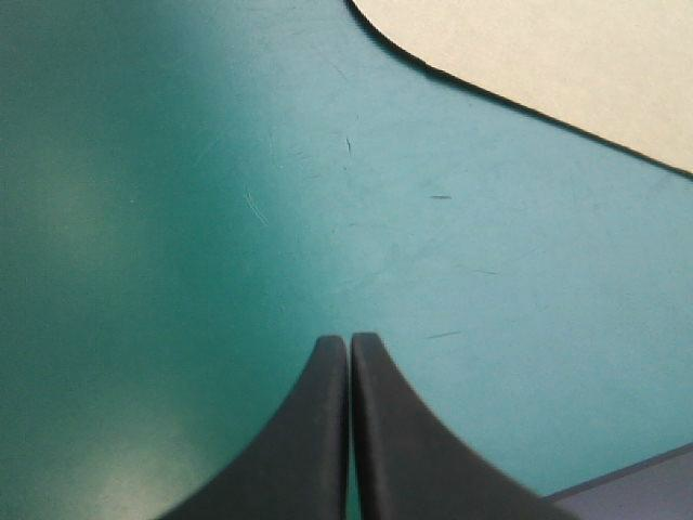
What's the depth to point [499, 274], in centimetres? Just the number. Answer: 22.0
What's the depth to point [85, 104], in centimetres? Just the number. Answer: 25.3
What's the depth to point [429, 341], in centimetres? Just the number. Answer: 21.2
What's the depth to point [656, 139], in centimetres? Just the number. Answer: 23.9
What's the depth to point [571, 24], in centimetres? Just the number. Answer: 26.1
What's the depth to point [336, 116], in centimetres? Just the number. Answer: 24.8
